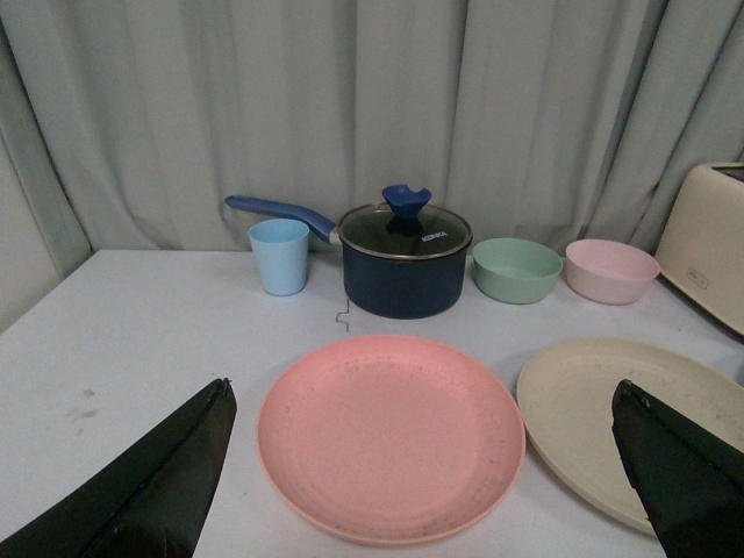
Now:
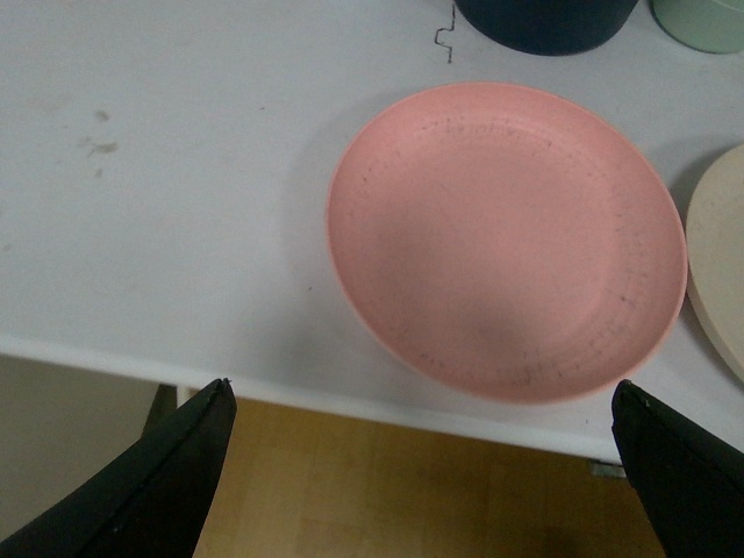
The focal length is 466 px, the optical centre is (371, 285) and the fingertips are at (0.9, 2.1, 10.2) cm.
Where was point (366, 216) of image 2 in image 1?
[289, 433]
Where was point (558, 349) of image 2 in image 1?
[448, 507]
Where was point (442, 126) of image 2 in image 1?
[343, 367]
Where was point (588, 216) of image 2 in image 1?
[457, 411]
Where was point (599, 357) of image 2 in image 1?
[479, 505]
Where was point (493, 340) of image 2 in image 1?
[395, 508]
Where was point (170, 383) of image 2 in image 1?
out of view
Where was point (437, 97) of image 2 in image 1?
[336, 348]
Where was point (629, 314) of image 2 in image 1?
[497, 471]
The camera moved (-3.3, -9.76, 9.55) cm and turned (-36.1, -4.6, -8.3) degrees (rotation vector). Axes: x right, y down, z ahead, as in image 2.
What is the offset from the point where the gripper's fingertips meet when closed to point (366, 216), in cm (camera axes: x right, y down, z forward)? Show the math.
Match in image 1: (289, 433)
Lens distortion: small
Without the rotation = (289, 433) rotated by (36.1, 4.6, 8.3) degrees = (329, 119)
Shift in y = 119 - 216 = -97 px
Pixels from centre = 119 - 285 = -166 px
Depth = (focal length * move down - pixels from centre * move ahead) / shift = (466 * (-9.76) - (-166) * 9.55) / (-97) = (-4548.16 - (-1585.3)) / (-97) = -2962.86 / (-97) = 30.5 cm
Right of the camera = (x - centre x) * depth / focal length = (366 - 371) * 30.5 / 466 = -0.3 cm
Down from the camera = (y - centre y) * depth / focal length = (216 - 285) * 30.5 / 466 = -4.5 cm
From the fingertips = (right, down, depth) - fingertips = (-0.3, -4.5, 30.5) - (0.9, 2.1, 10.2) = (-1.2, -6.6, 20.3) cm
Between the fingers? no
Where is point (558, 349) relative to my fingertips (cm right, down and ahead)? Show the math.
Match in image 1: (448, 507)
Lens distortion: small
Without the rotation = (448, 507) rotated by (36.1, 4.6, 8.3) degrees = (470, 210)
Shift in y = 210 - 349 = -139 px
Pixels from centre = 210 - 285 = -75 px
Depth = (focal length * move down - pixels from centre * move ahead) / shift = (466 * (-9.76) - (-75) * 9.55) / (-139) = (-4548.16 - (-716.25)) / (-139) = -3831.91 / (-139) = 27.6 cm
Right of the camera = (x - centre x) * depth / focal length = (558 - 371) * 27.6 / 466 = 11.1 cm
Down from the camera = (y - centre y) * depth / focal length = (349 - 285) * 27.6 / 466 = 3.8 cm
From the fingertips = (right, down, depth) - fingertips = (11.1, 3.8, 27.6) - (0.9, 2.1, 10.2) = (10.2, 1.7, 17.4) cm
Between the fingers? no
